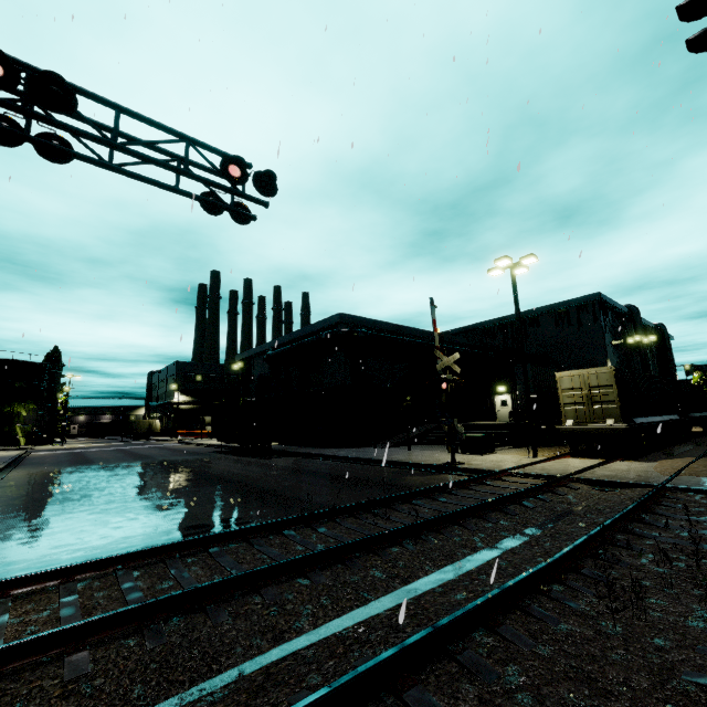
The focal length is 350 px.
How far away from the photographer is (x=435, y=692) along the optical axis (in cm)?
291

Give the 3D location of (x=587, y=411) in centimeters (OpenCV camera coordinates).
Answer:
(1123, 279, 1698)

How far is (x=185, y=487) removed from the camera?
13.6 m

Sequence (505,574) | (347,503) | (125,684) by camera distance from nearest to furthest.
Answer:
(125,684)
(505,574)
(347,503)

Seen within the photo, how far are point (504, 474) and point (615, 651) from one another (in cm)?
999

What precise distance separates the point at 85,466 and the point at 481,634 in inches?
1044

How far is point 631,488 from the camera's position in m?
10.2

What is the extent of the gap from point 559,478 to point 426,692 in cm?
997

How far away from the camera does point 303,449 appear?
2733 centimetres

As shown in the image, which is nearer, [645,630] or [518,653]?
[518,653]

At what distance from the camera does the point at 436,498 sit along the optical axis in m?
9.66

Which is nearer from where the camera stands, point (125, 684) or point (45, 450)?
point (125, 684)

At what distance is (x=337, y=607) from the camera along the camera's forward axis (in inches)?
176

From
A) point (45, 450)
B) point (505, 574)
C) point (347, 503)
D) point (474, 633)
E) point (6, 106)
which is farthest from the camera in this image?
point (45, 450)

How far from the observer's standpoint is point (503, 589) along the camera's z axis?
413 cm

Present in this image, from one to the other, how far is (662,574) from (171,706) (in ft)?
20.1

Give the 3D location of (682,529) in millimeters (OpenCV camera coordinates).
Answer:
(6206, 3327, 6676)

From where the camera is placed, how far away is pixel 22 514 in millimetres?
10141

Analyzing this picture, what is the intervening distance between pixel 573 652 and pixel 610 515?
18.3ft

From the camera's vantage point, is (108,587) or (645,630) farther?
(108,587)

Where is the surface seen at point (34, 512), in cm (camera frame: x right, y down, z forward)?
(-935, 465, 1037)

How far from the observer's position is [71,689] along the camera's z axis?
311 centimetres

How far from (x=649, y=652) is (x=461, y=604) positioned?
1.77 meters
